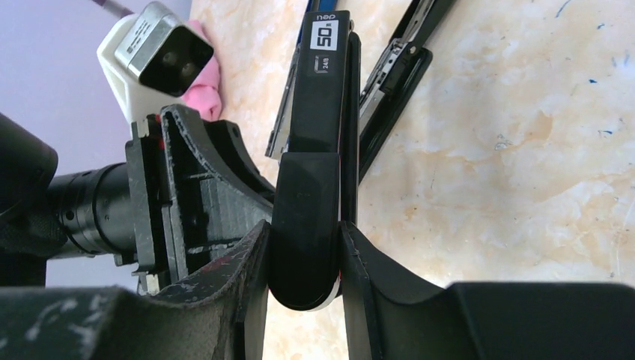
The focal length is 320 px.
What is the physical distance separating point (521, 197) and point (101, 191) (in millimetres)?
268

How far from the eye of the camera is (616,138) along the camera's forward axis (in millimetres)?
191

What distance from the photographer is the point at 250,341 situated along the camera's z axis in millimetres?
88

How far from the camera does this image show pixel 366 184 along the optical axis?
12.43 inches

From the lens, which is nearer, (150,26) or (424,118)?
(150,26)

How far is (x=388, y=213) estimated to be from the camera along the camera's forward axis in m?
0.29

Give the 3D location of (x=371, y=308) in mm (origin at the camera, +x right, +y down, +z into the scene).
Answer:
(12, 29, 75)

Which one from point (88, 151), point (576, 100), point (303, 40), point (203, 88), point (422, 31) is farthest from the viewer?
point (88, 151)

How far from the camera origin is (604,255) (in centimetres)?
18.8

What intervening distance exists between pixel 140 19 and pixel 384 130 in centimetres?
20.7

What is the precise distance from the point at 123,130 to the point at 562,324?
76.9cm

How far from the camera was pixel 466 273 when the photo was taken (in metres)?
0.24

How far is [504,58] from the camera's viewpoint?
24.1 centimetres

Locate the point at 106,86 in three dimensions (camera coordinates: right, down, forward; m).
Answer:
(-0.420, -0.190, 0.638)

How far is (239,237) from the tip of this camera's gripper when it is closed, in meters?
0.04

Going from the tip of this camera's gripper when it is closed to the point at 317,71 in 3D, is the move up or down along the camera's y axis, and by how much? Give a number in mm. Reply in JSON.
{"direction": "up", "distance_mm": 72}

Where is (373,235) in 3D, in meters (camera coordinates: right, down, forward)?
(0.052, 0.050, 0.303)

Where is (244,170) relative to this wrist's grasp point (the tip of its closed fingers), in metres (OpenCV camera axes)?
(-0.042, -0.028, 0.053)

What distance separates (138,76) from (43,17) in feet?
1.97

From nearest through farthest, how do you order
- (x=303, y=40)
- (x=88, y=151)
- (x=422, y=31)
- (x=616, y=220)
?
(x=303, y=40), (x=616, y=220), (x=422, y=31), (x=88, y=151)

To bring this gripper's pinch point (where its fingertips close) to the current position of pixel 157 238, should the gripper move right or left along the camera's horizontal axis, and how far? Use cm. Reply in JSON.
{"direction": "left", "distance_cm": 7.9}

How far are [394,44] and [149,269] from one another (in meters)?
0.25

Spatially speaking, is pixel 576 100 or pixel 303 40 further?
pixel 576 100

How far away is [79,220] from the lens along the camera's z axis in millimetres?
186

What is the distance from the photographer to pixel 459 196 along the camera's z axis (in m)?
0.25

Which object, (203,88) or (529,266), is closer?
(529,266)

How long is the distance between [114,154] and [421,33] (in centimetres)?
63.5
